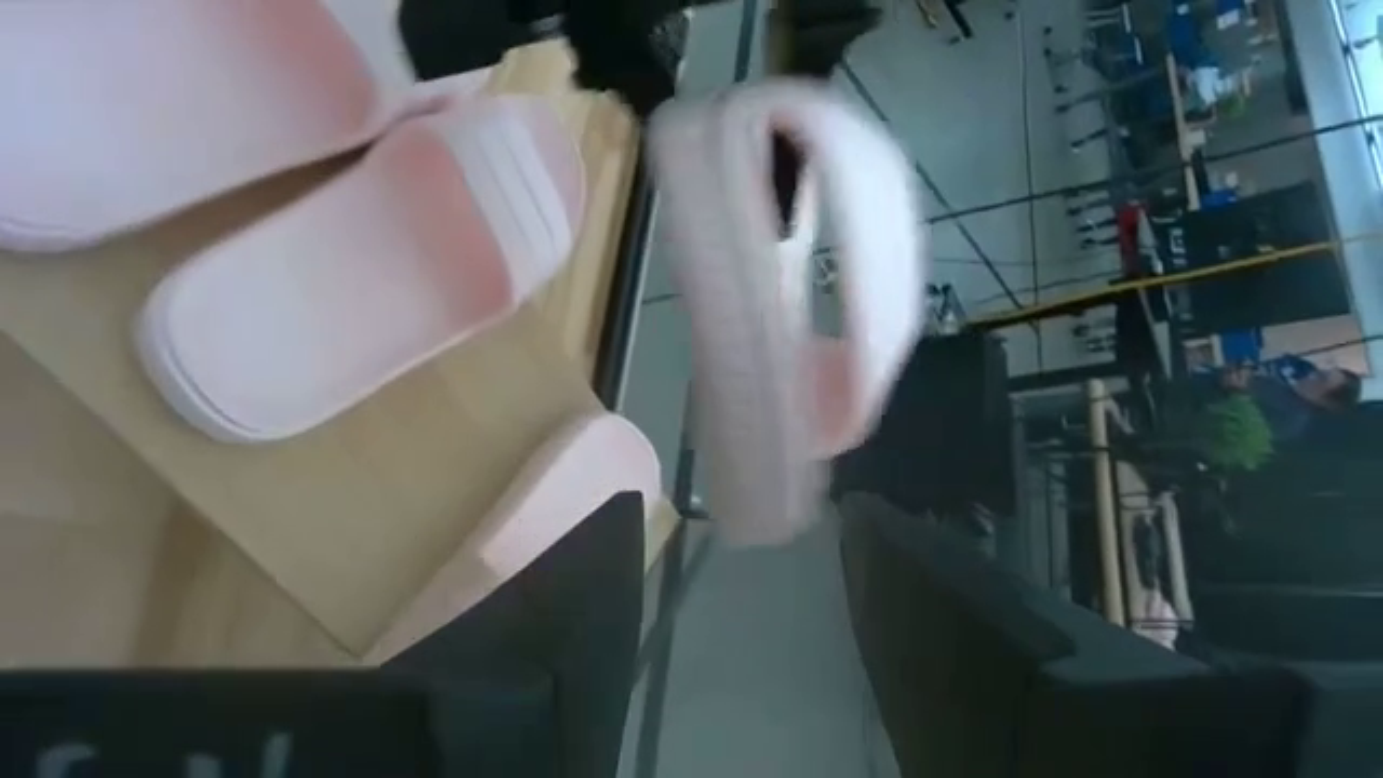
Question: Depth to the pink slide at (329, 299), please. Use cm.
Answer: ~29.1 centimetres

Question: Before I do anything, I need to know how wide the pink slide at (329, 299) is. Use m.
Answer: ~0.084 metres

